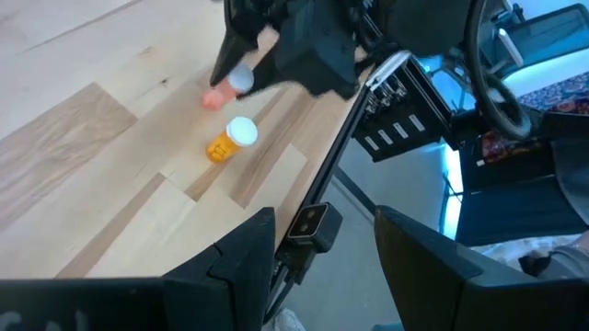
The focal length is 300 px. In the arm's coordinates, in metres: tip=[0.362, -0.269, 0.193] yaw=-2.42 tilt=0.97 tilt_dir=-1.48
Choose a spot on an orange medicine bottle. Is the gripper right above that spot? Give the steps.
Orange medicine bottle: at (237, 137)
Spot straight below the gripper: (159, 257)
Error right in the picture ≈ 0.030 m
Error up in the picture ≈ 0.096 m
Picture right, in the arm's axes = (cos(yaw), sin(yaw)) = (cos(-2.42), sin(-2.42)) = (-0.751, -0.661)
Picture up, in the arm's axes = (-sin(yaw), cos(yaw)) = (0.661, -0.751)
Move = error right × picture right + error up × picture up = 0.030 × (-0.751, -0.661) + 0.096 × (0.661, -0.751) = (0.041, -0.092) m
Goal = tip + move = (0.362, -0.269) + (0.041, -0.092) = (0.403, -0.361) m
Length of the move = √(0.041² + (-0.092)²) = 0.101 m
Lined up (within 0.02 m)? 0.101 ≥ 0.02, so no
